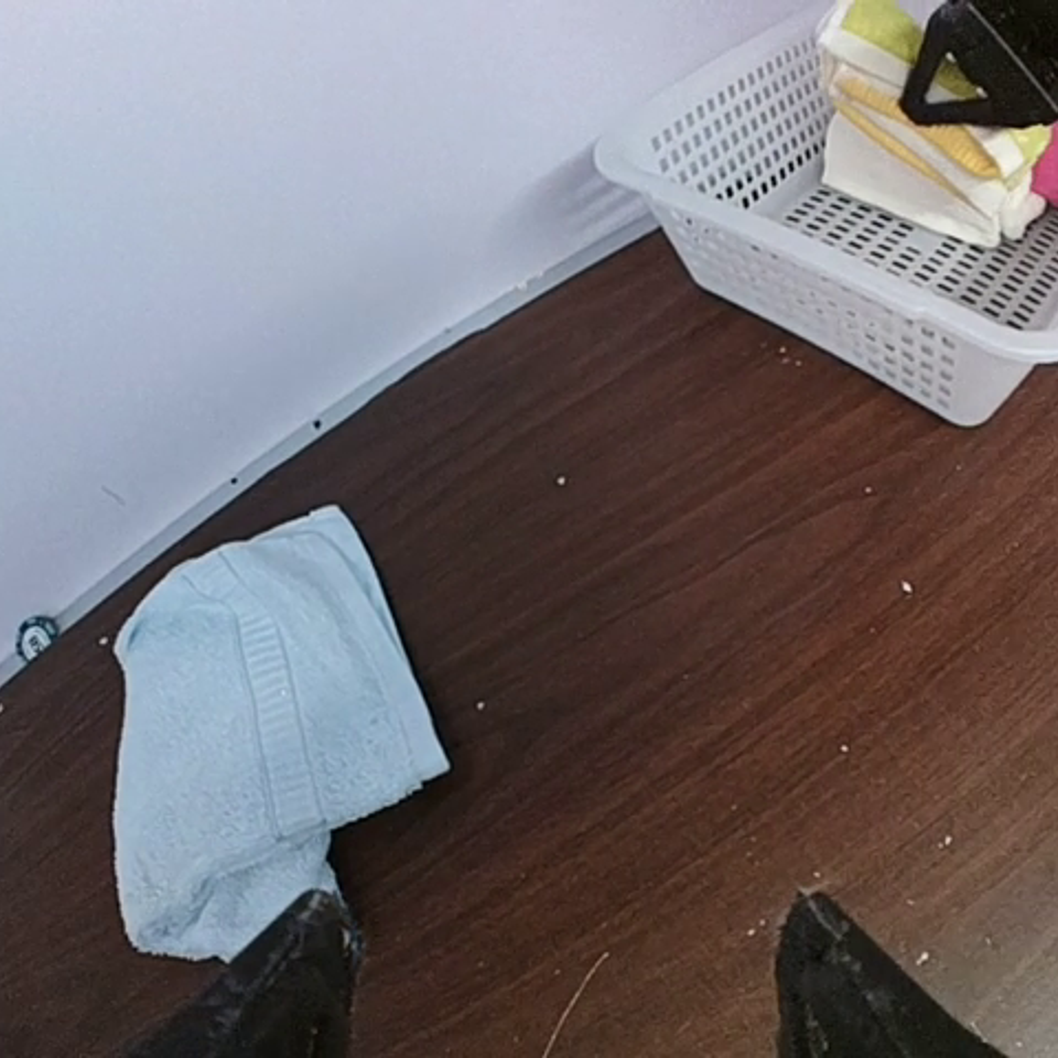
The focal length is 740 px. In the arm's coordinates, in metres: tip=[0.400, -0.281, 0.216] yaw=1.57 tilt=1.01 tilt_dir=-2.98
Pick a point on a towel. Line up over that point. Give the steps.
Towel: at (276, 721)
Going straight down, the gripper lands at: (688, 954)
Error right in the image ≈ -0.175 m
Error up in the image ≈ 0.098 m
Image right, in the arm's axes = (cos(yaw), sin(yaw)) = (cos(1.57), sin(1.57)) = (0.001, 1.000)
Image up, in the arm's axes = (-sin(yaw), cos(yaw)) = (-1.000, 0.001)
Move = error right × image right + error up × image up = -0.175 × (0.001, 1.000) + 0.098 × (-1.000, 0.001) = (-0.098, -0.175) m
Target = tip + move = (0.400, -0.281) + (-0.098, -0.175) = (0.302, -0.456) m
Length of the move = √((-0.098)² + (-0.175)²) = 0.201 m
Already lined up (within 0.02 m)? 0.201 ≥ 0.02, so no
